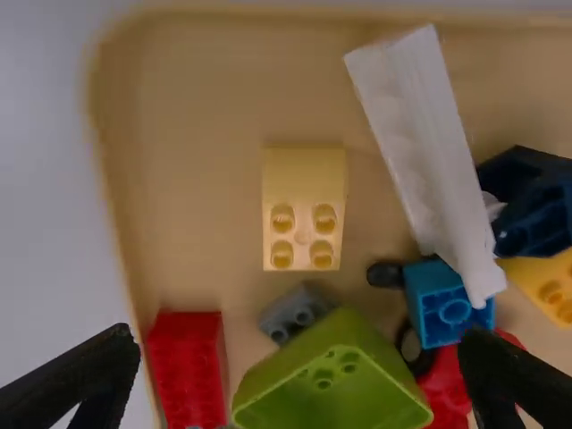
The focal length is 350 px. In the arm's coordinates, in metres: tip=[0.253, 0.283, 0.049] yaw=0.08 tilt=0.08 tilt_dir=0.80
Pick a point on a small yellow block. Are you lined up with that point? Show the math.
Small yellow block: at (305, 179)
Going straight down, the gripper lands at: (287, 256)
Gap right in the picture ~ 0.007 m
Gap up in the picture ~ 0.030 m
Picture right, in the arm's axes = (cos(yaw), sin(yaw)) = (cos(0.08), sin(0.08)) = (0.997, 0.080)
Picture up, in the arm's axes = (-sin(yaw), cos(yaw)) = (-0.080, 0.997)
Move = gap right * picture right + gap up * picture up = 0.007 * (0.997, 0.080) + 0.030 * (-0.080, 0.997) = (0.005, 0.030) m
Goal = tip + move = (0.253, 0.283) + (0.005, 0.030) = (0.258, 0.313) m
Distance to move = sqrt(0.005**2 + 0.030**2) = 0.030 m
Lined up (within 0.02 m)? 0.030 >= 0.02, so no
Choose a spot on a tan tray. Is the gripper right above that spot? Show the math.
Tan tray: at (195, 87)
Going straight down, the gripper lands at: (287, 256)
Gap right in the picture ~ -0.034 m
Gap up in the picture ~ 0.062 m
Picture right, in the arm's axes = (cos(yaw), sin(yaw)) = (cos(0.08), sin(0.08)) = (0.997, 0.080)
Picture up, in the arm's axes = (-sin(yaw), cos(yaw)) = (-0.080, 0.997)
Move = gap right * picture right + gap up * picture up = -0.034 * (0.997, 0.080) + 0.062 * (-0.080, 0.997) = (-0.039, 0.059) m
Goal = tip + move = (0.253, 0.283) + (-0.039, 0.059) = (0.214, 0.342) m
Distance to move = sqrt((-0.039)**2 + 0.059**2) = 0.071 m
Lined up (within 0.02 m)? 0.071 >= 0.02, so no
